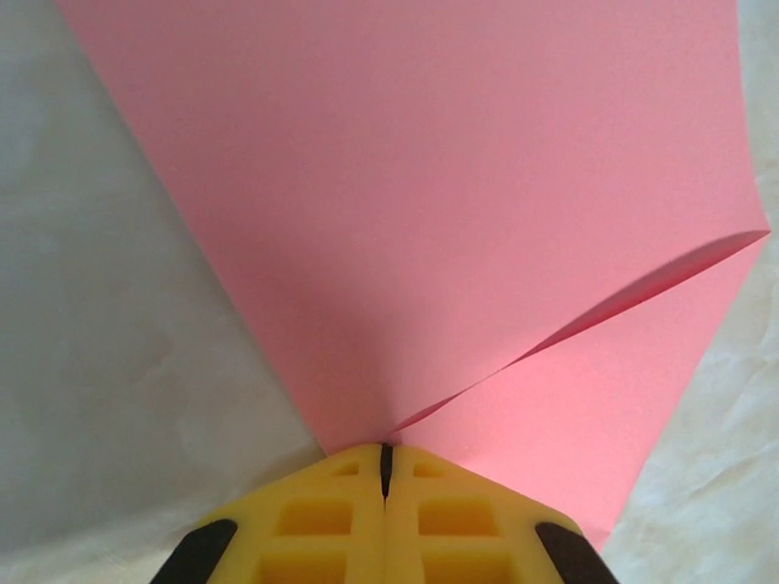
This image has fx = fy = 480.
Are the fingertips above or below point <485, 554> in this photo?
In the photo, the fingertips are above point <485, 554>.

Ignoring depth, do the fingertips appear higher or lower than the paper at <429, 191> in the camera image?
In the camera image, the fingertips appear lower than the paper at <429, 191>.

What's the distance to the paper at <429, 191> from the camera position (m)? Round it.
The depth is 0.08 m.

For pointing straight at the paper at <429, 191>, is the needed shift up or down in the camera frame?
It's up.

